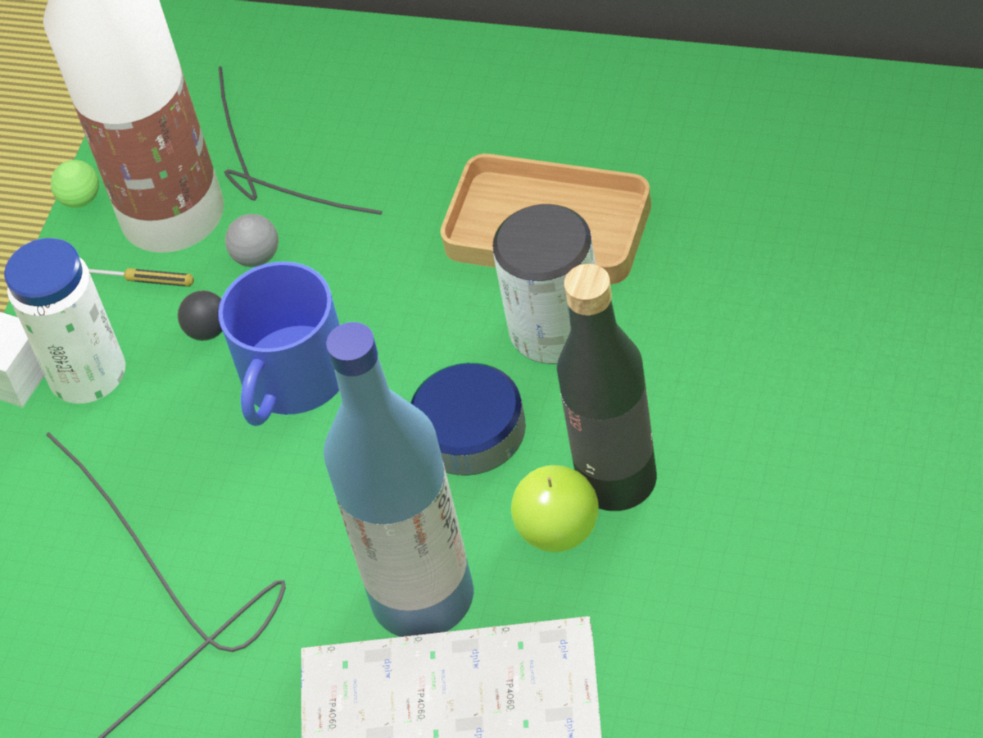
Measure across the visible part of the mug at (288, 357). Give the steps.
Actual size ~ 11.7 cm
Endpoints: (265, 264), (302, 413)
Size in pixels = sqrt((302 - 265)**2 + (413 - 264)**2) = 154 px
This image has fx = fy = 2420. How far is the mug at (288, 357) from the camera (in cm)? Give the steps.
Depth = focal length * actual size / size in pixels = 2420 * 11.7 / 154 = 183.9 cm
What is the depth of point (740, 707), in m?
1.665
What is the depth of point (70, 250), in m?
1.810
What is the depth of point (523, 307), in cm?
180.9
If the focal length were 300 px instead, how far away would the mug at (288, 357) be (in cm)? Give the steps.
Depth = focal length * actual size / size in pixels = 300 * 11.7 / 154 = 22.8 cm
